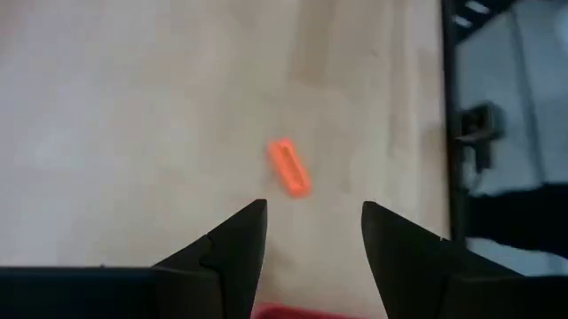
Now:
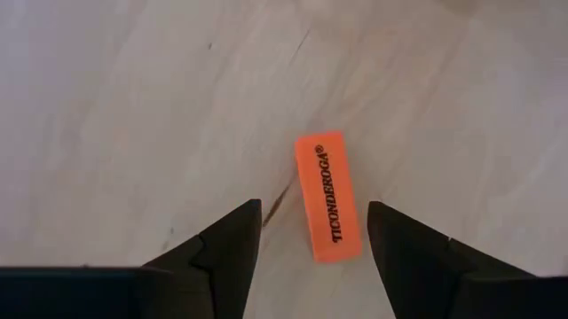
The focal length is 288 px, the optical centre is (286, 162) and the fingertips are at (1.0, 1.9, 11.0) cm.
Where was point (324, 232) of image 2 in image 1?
[291, 184]
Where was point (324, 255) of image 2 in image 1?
[293, 196]
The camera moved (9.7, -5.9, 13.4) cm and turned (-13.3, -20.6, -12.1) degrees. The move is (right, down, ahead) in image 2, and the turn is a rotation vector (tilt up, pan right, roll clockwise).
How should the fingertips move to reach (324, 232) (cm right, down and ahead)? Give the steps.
In image 1: (291, 184)
Lens distortion: small
With the camera's turn undone = (291, 184) rotated by (13.3, 20.6, 12.1) degrees = (402, 128)
Parallax in y = 128 − 232 = -104 px
Pixels from centre = 128 − 162 = -34 px
Depth = (focal length × move down − pixels from centre × move ahead) ÷ parallax = (288 × (-5.9) − (-34) × 13.4) ÷ (-104) = (-1699.2 − (-455.6)) ÷ (-104) = -1243.6 ÷ (-104) = 12.0 cm
Right of the camera = (x − centre x) × depth ÷ focal length = (324 − 286) × 12.0 ÷ 288 = 1.6 cm
Down from the camera = (y − centre y) × depth ÷ focal length = (232 − 162) × 12.0 ÷ 288 = 2.9 cm
Offset = (right, down, depth) − fingertips = (1.6, 2.9, 12.0) − (1.0, 1.9, 11.0) = (0.6, 1.0, 1.0) cm
Between the fingers? maybe
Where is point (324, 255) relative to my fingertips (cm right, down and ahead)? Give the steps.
In image 1: (293, 196)
Lens distortion: small
With the camera's turn undone = (293, 196) rotated by (13.3, 20.6, 12.1) degrees = (401, 141)
Parallax in y = 141 − 255 = -114 px
Pixels from centre = 141 − 162 = -21 px
Depth = (focal length × move down − pixels from centre × move ahead) ÷ parallax = (288 × (-5.9) − (-21) × 13.4) ÷ (-114) = (-1699.2 − (-281.4)) ÷ (-114) = -1417.8 ÷ (-114) = 12.4 cm
Right of the camera = (x − centre x) × depth ÷ focal length = (324 − 286) × 12.4 ÷ 288 = 1.6 cm
Down from the camera = (y − centre y) × depth ÷ focal length = (255 − 162) × 12.4 ÷ 288 = 4.0 cm
Offset = (right, down, depth) − fingertips = (1.6, 4.0, 12.4) − (1.0, 1.9, 11.0) = (0.6, 2.1, 1.4) cm
Between the fingers? no
